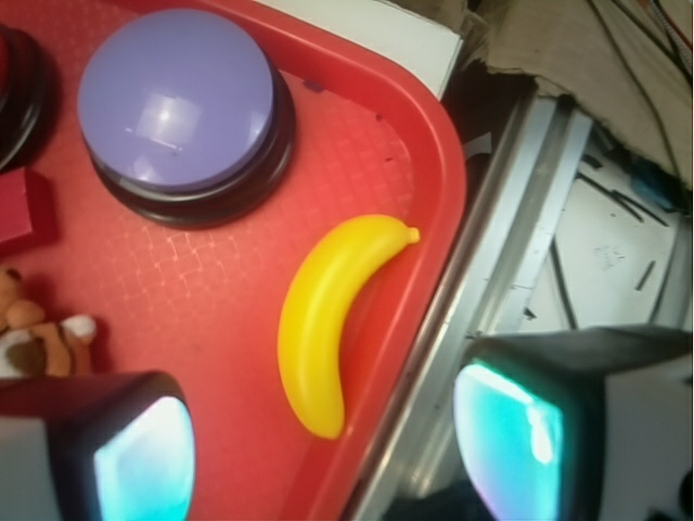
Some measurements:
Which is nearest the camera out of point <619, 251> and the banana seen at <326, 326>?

the banana seen at <326, 326>

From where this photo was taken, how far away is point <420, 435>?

13.5 centimetres

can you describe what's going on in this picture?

a gripper with two glowing bluish-green fingertips is reaching over a red tray holding several items, including a yellow toy banana and a round purple-topped button. part of a small brown and orange figurine and a red block show at the left edge. outside the tray there's a metal rail, some cardboard and a few loose wires.

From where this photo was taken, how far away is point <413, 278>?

14.1 centimetres

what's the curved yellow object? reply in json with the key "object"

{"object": "banana"}

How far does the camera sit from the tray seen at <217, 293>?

14.9 centimetres

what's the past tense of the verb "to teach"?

taught

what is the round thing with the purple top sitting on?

the red tray

